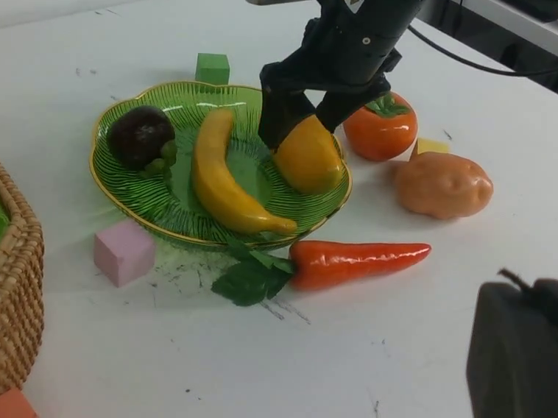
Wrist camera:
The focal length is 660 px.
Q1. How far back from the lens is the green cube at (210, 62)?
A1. Around 29.3 in.

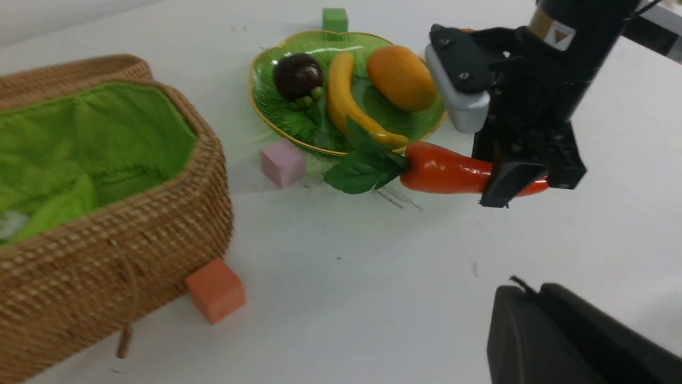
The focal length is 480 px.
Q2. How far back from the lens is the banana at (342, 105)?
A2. Around 21.9 in.

